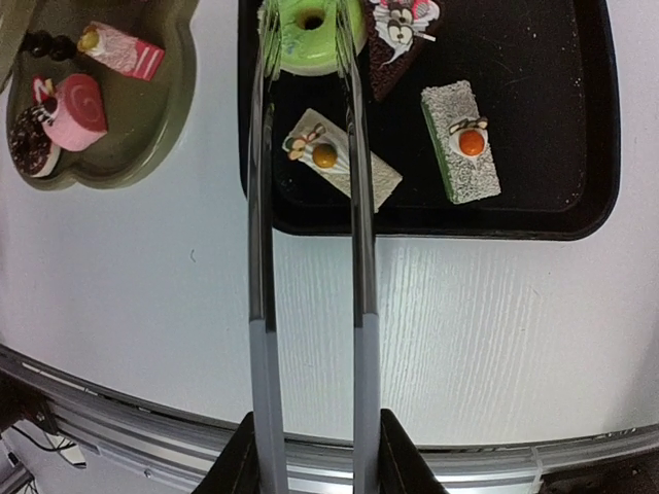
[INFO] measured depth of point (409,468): 6.4 cm
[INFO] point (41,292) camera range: 31.9 cm
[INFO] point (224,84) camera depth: 22.6 cm
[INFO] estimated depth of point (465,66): 19.1 cm
